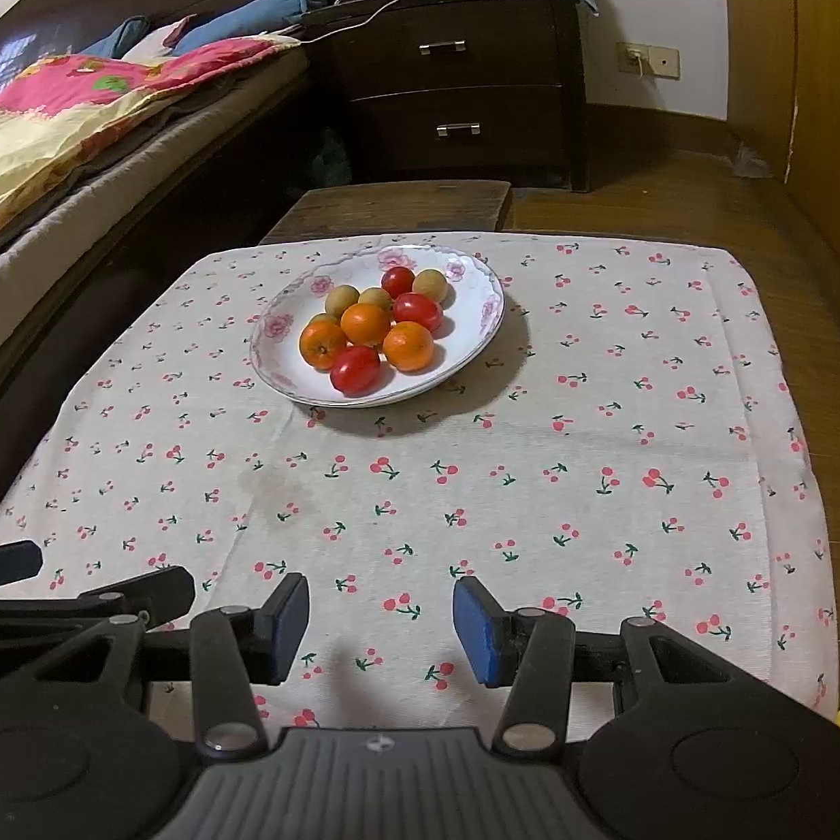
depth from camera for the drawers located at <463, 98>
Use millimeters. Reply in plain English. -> The camera is separated from the drawers located at <463, 98> by 837 millimeters.
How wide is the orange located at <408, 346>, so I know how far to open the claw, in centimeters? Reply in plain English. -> The orange located at <408, 346> measures 3.4 centimeters across.
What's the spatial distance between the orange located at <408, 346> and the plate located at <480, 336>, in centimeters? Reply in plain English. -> The distance of the orange located at <408, 346> from the plate located at <480, 336> is about 4.9 centimeters.
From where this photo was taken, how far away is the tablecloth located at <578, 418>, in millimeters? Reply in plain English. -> The distance from the camera to the tablecloth located at <578, 418> is 293 millimeters.
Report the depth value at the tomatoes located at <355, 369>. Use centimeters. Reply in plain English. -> The distance from the camera to the tomatoes located at <355, 369> is 32.6 centimeters.
